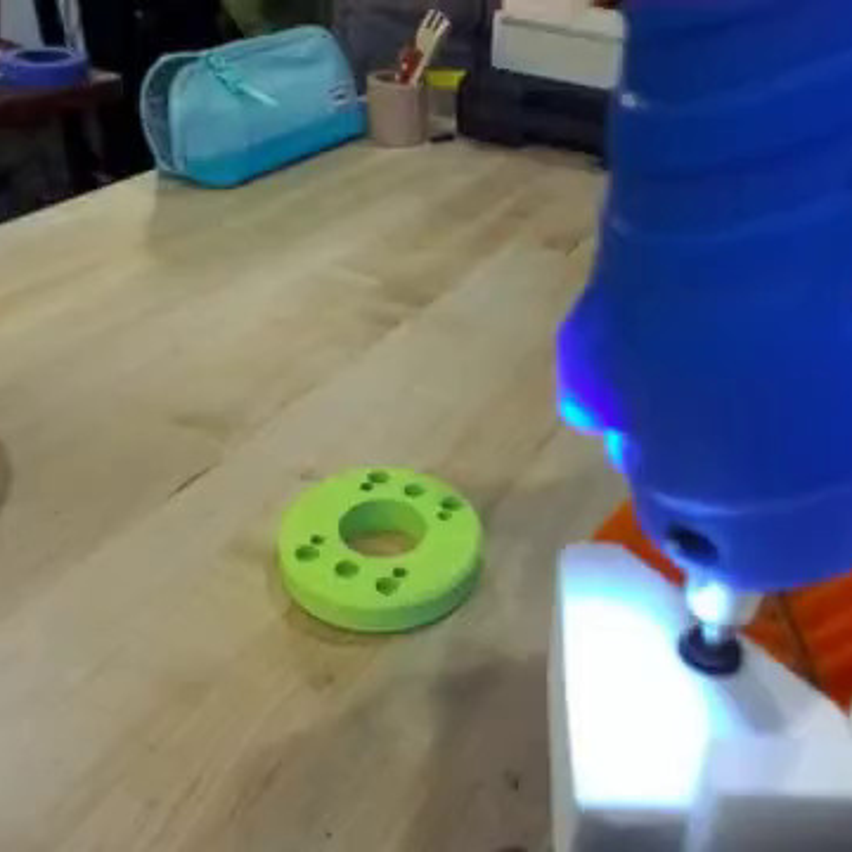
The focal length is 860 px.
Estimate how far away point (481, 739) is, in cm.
32.3
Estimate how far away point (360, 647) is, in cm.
35.3
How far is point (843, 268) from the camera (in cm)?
10.3
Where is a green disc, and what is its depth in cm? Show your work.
Pixel: (368, 592)
Edge pixels: (278, 550), (479, 550)
Span in the image = 479 - 278 = 201 px
Physical span ≈ 8.5 cm
Depth = focal length × physical span / span in the image = 860 × 8.5 / 201 = 36.4 cm
